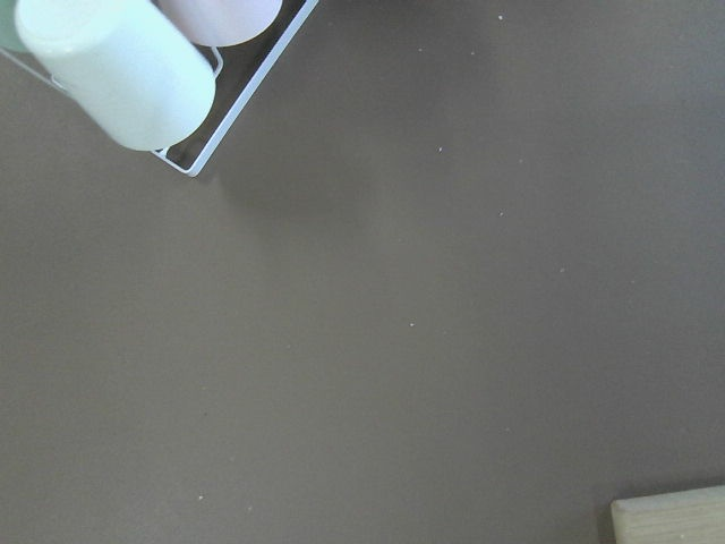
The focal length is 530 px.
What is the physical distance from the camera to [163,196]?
1.303ft

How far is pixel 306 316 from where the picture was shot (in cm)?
38.8

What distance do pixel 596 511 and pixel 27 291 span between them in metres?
0.45

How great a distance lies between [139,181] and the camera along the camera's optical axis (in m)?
0.40

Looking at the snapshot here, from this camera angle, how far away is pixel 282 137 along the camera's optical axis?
1.297 ft

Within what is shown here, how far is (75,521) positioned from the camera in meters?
0.39

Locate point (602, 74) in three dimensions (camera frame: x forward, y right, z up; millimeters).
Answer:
(387, 176, 148)

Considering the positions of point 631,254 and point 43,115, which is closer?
point 631,254

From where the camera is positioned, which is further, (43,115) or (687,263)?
(43,115)

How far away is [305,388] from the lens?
38.6cm

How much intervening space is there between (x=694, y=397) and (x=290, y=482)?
0.30m

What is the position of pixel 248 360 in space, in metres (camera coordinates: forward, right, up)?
(0.389, -0.084, -0.063)

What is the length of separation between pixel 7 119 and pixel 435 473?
1.381 ft

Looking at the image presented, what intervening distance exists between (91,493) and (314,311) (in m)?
0.21

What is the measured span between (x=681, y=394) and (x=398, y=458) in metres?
0.21

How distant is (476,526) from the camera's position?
37.6 centimetres

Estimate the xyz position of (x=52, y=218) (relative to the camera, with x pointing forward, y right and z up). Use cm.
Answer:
(40.0, -23.6, 4.3)

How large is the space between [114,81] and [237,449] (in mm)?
258

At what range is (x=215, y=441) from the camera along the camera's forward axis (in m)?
0.39

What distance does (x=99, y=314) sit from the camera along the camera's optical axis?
1.296ft
